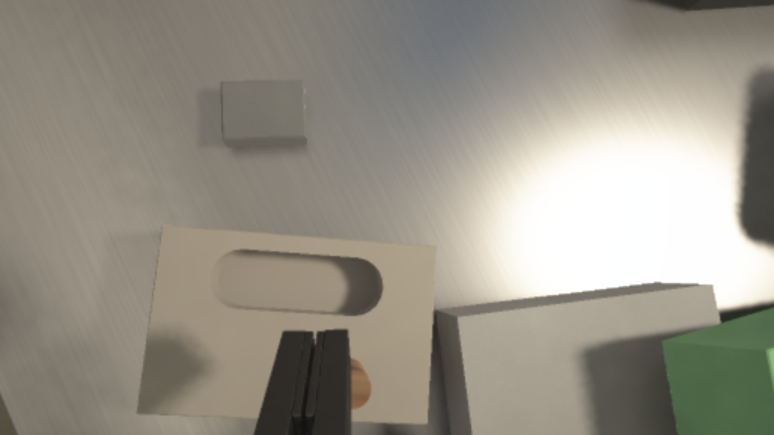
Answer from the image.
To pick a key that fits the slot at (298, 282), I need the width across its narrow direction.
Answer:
approximately 22 mm
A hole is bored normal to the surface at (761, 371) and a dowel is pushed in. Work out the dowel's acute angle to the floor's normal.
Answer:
approximately 68 deg
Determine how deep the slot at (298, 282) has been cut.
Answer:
approximately 15 mm
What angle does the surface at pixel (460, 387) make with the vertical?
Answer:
approximately 1 deg
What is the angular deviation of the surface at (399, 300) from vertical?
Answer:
approximately 90 deg
